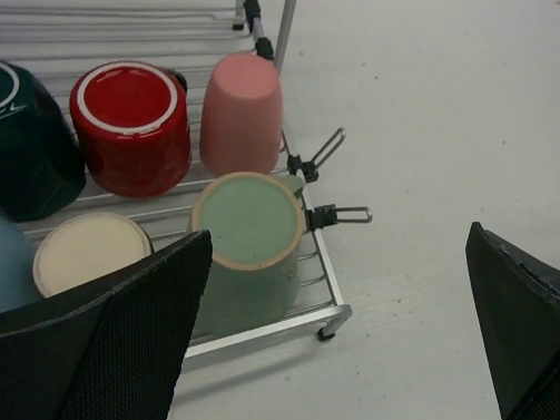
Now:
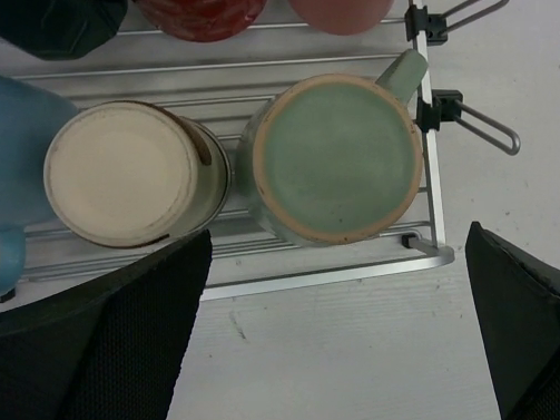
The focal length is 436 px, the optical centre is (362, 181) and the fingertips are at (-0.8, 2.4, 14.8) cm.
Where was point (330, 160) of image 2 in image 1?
[242, 221]
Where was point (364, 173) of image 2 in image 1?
[266, 226]
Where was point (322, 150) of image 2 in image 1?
[237, 216]
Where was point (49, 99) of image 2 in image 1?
[26, 240]
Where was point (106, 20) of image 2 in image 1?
[71, 187]
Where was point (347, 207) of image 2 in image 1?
[258, 247]
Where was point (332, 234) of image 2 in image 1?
[250, 264]
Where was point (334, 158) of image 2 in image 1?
[245, 219]
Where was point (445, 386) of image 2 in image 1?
out of view
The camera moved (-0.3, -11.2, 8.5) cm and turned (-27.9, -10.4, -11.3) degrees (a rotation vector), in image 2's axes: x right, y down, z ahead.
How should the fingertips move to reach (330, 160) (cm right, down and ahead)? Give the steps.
Match in image 1: (242, 221)
Lens distortion: small
Without the rotation = (242, 221) rotated by (27.9, 10.4, 11.3) degrees = (335, -16)
Shift in y = -16 - 160 = -176 px
Pixels from centre = -16 - 181 = -197 px
Depth = (focal length * move down - pixels from centre * move ahead) / shift = (436 * (-11.2) - (-197) * 8.5) / (-176) = (-4883.2 - (-1674.5)) / (-176) = -3208.7 / (-176) = 18.2 cm
Right of the camera = (x - centre x) * depth / focal length = (330 - 362) * 18.2 / 436 = -1.3 cm
Down from the camera = (y - centre y) * depth / focal length = (160 - 181) * 18.2 / 436 = -0.9 cm
From the fingertips = (right, down, depth) - fingertips = (-1.3, -0.9, 18.2) - (-0.8, 2.4, 14.8) = (-0.5, -3.3, 3.4) cm
Would closing now pinch that exact spot? no
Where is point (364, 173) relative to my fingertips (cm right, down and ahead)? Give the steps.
Match in image 1: (266, 226)
Lens distortion: small
Without the rotation = (266, 226) rotated by (27.9, 10.4, 11.3) degrees = (358, -6)
Shift in y = -6 - 173 = -179 px
Pixels from centre = -6 - 181 = -187 px
Depth = (focal length * move down - pixels from centre * move ahead) / shift = (436 * (-11.2) - (-187) * 8.5) / (-179) = (-4883.2 - (-1589.5)) / (-179) = -3293.7 / (-179) = 18.4 cm
Right of the camera = (x - centre x) * depth / focal length = (364 - 362) * 18.4 / 436 = 0.1 cm
Down from the camera = (y - centre y) * depth / focal length = (173 - 181) * 18.4 / 436 = -0.3 cm
From the fingertips = (right, down, depth) - fingertips = (0.1, -0.3, 18.4) - (-0.8, 2.4, 14.8) = (0.9, -2.7, 3.6) cm
Would closing now pinch that exact spot? no
